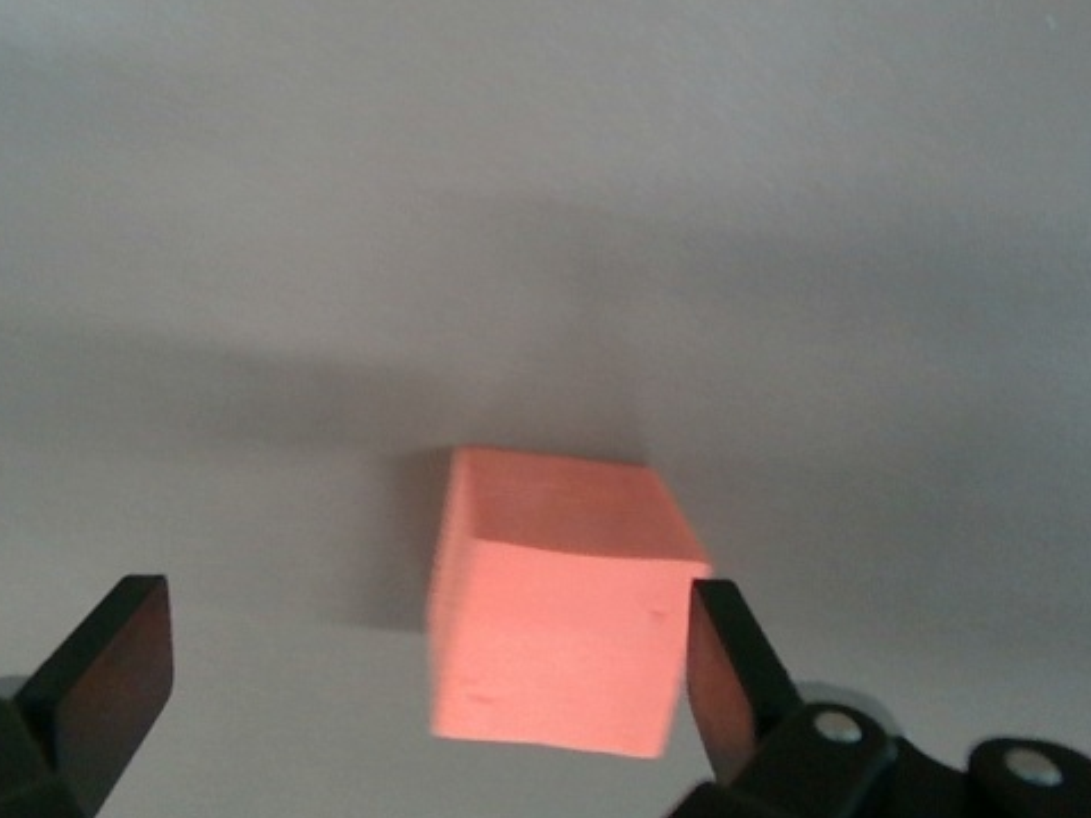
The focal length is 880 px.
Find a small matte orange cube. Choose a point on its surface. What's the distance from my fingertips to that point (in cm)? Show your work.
Where the fingertips would meet: at (429, 629), depth ≈ 16.4 cm
Small matte orange cube: at (564, 616), depth ≈ 22.1 cm
Ahead = object depth - fingertip depth = 22.1 - 16.4 = 5.7 cm
Right of the fingertips ≈ 3.1 cm
Down from the fingertips ≈ 1.8 cm
Straight-line distance = √(ahead² + right² + down²) = √(5.7² + 3.1² + 1.8²) = 6.7 cm
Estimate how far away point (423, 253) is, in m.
0.26
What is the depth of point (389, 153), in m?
0.25
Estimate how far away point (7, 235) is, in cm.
24.5
